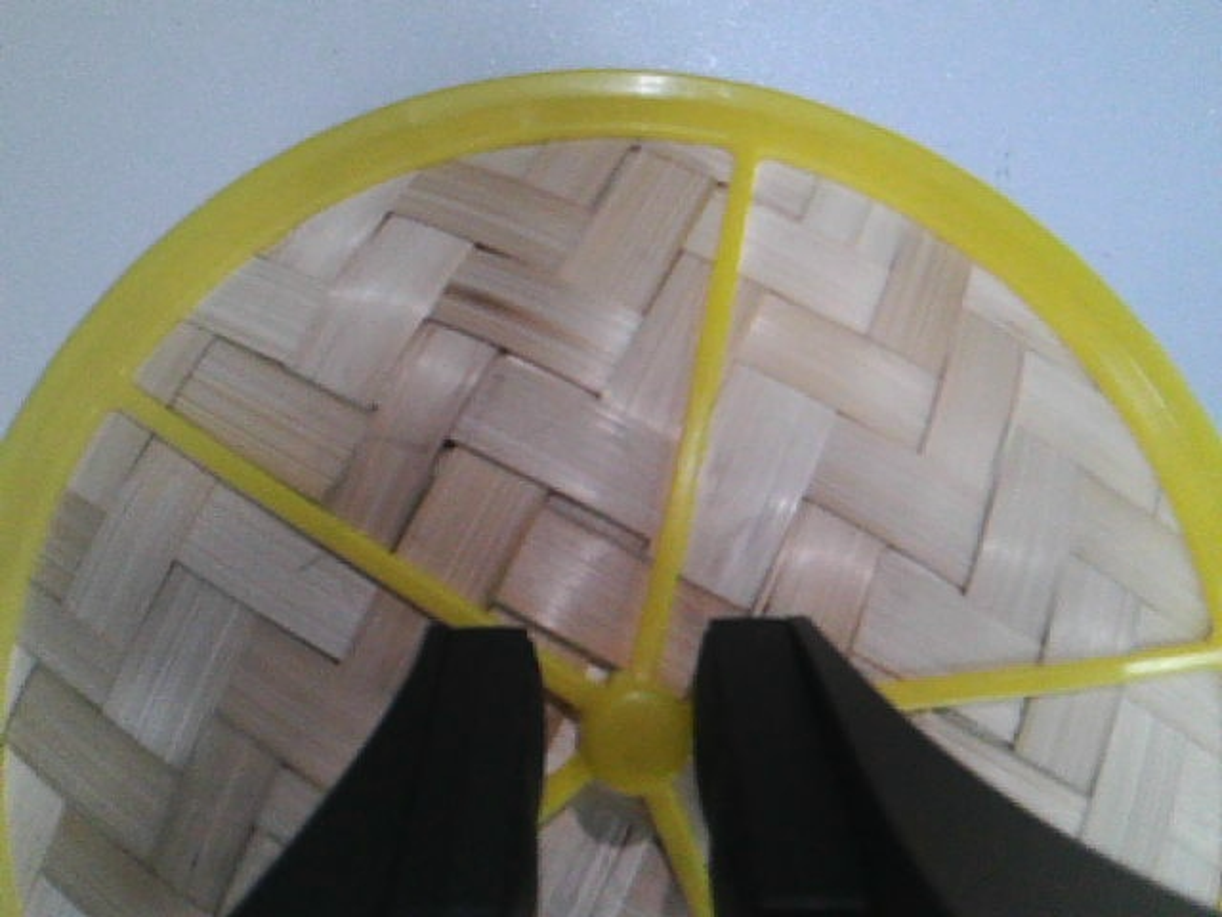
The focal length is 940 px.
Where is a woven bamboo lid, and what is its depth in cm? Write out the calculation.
Position in the image: (625, 383)
Edge pixels: (47, 497), (1193, 492)
Span in the image = √((1193 - 47)² + (497 - 492)²) = 1146 px
Real span ≈ 18.7 cm
Distance = focal length · real span / span in the image = 940 · 18.7 / 1146 = 15.3 cm
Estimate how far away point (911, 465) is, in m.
0.15
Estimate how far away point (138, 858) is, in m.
0.13
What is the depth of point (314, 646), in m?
0.13
